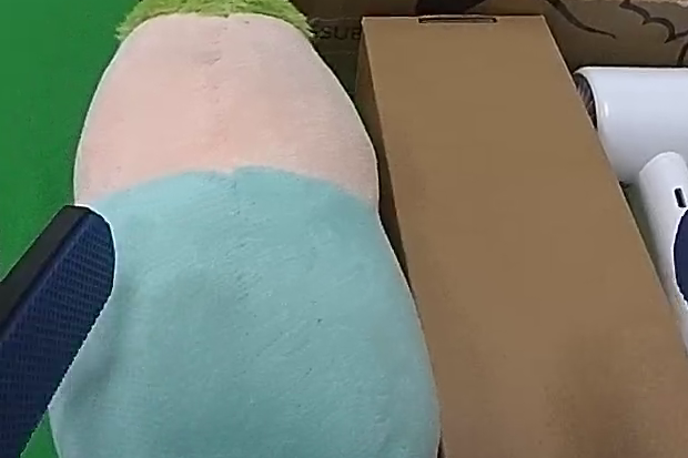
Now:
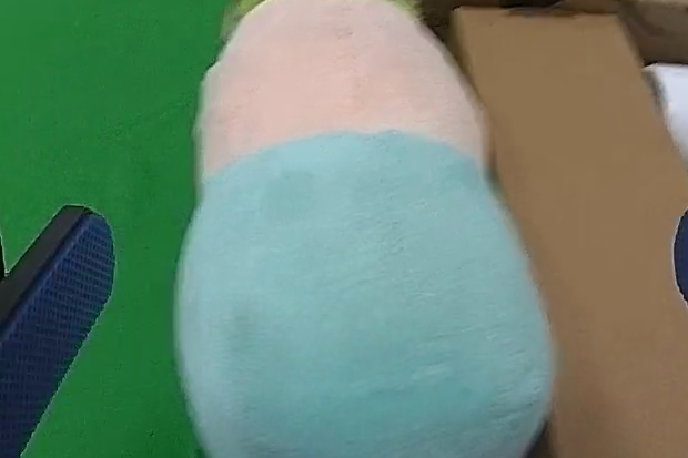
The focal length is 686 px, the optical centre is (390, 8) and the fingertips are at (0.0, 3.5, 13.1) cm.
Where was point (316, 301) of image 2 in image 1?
[149, 364]
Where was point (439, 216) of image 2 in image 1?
[296, 267]
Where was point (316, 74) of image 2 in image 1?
[176, 106]
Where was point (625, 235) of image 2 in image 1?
[548, 261]
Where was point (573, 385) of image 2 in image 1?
[468, 441]
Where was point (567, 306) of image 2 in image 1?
[464, 353]
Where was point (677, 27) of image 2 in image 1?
[613, 24]
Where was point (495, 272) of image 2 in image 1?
[356, 330]
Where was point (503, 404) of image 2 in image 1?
out of view
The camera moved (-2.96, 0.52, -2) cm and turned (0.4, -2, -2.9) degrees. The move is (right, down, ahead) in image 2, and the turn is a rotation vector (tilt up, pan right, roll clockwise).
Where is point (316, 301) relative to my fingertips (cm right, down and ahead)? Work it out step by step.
In image 1: (149, 364)
Lens distortion: too large to triangulate
Estimated depth ≈ 13.1 cm
Right of the camera ≈ -1.5 cm
Down from the camera ≈ 6.0 cm
From the fingertips = (right, down, depth) − fingertips = (-1.5, 6.0, 13.1) − (0.0, 3.5, 13.1) = (-1.5, 2.5, 0.0) cm
If I closed now, would that point be between the fingertips? no
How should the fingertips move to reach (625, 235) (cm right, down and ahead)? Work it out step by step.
In image 1: (548, 261)
Lens distortion: too large to triangulate
Estimated depth ≈ 20.7 cm
Right of the camera ≈ 7.7 cm
Down from the camera ≈ 7.5 cm
From the fingertips = (right, down, depth) − fingertips = (7.7, 7.5, 20.7) − (0.0, 3.5, 13.1) = (7.7, 4.0, 7.6) cm
If I closed now, would that point be between the fingertips? no
